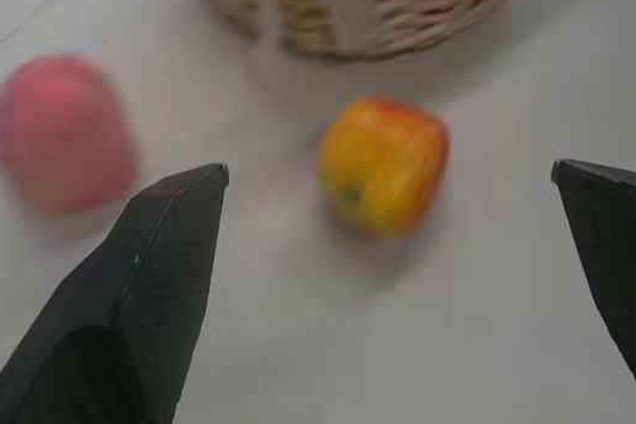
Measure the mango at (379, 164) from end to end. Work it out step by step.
True size ≈ 5.3 cm
Edge pixels: (357, 225), (403, 103)
Size in pixels = √((403 − 357)² + (225 − 103)²) = 130 px
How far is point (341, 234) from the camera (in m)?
0.20
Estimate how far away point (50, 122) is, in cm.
18.5
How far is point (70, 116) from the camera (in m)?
0.19
